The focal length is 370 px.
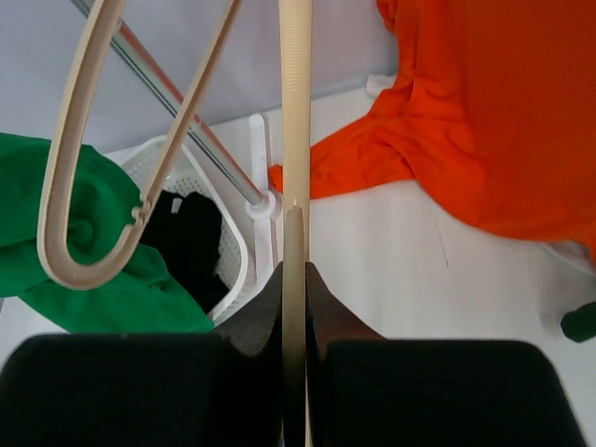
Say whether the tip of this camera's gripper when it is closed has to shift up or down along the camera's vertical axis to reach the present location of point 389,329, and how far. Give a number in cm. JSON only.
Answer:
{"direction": "down", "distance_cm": 12.4}

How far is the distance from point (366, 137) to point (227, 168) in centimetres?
22.8

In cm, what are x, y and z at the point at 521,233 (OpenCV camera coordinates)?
(26.1, 0.9, 43.1)

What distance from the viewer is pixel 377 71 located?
63.0 cm

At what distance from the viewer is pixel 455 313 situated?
1.561ft

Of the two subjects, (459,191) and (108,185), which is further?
(459,191)

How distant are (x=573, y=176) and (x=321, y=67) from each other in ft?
1.389

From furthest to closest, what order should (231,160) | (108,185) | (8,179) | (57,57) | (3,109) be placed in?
(3,109) > (57,57) > (231,160) > (108,185) > (8,179)

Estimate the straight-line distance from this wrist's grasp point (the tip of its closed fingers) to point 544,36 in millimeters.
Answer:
305

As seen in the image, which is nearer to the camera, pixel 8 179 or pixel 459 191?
pixel 8 179

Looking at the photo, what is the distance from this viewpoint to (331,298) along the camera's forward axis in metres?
0.104

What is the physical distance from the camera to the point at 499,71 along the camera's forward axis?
0.380 meters

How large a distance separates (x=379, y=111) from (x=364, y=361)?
1.961 ft

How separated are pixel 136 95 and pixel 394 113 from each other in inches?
18.04

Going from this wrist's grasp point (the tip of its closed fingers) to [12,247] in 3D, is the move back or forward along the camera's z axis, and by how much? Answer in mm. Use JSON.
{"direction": "forward", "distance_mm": 127}

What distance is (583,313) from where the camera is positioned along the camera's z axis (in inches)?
14.81

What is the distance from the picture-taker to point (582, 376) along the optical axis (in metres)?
0.412

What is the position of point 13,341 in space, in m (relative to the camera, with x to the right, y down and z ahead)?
(-0.571, 0.228, 0.712)

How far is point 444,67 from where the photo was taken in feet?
1.578

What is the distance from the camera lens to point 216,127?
0.723m

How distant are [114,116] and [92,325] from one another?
1.584 feet

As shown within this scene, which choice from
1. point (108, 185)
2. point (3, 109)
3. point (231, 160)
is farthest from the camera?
point (3, 109)

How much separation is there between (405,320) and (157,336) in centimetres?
49.7

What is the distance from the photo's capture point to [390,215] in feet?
1.801

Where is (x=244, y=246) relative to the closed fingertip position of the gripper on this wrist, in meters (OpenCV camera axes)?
(-0.080, 0.012, 0.365)

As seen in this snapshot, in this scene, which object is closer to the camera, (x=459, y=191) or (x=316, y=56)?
(x=459, y=191)

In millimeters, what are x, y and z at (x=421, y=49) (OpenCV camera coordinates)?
(160, -237, 486)
